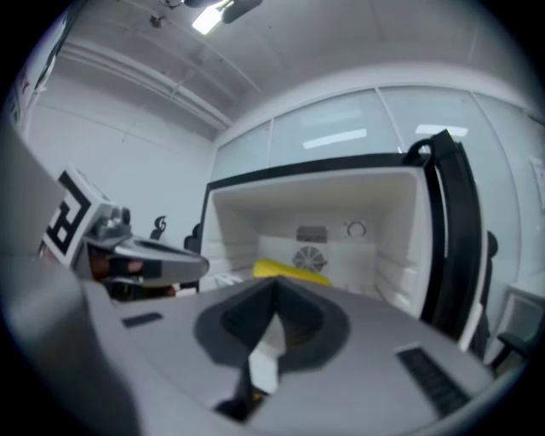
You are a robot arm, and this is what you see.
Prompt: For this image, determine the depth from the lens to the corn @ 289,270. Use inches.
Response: Around 8.1 inches.

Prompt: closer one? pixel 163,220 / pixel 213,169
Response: Should be pixel 163,220.

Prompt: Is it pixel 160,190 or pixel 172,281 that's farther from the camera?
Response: It would be pixel 160,190.

